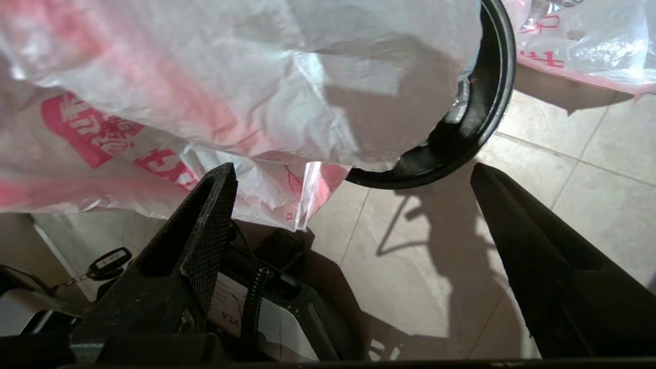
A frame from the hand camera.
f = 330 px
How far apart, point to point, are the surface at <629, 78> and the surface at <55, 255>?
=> 1448mm.
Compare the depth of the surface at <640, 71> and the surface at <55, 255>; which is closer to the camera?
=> The surface at <640, 71>.
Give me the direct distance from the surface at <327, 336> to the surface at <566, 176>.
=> 476mm.
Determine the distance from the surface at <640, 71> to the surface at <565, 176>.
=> 269mm.
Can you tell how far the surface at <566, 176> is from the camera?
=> 540mm.
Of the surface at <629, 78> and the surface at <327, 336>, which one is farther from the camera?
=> The surface at <327, 336>.
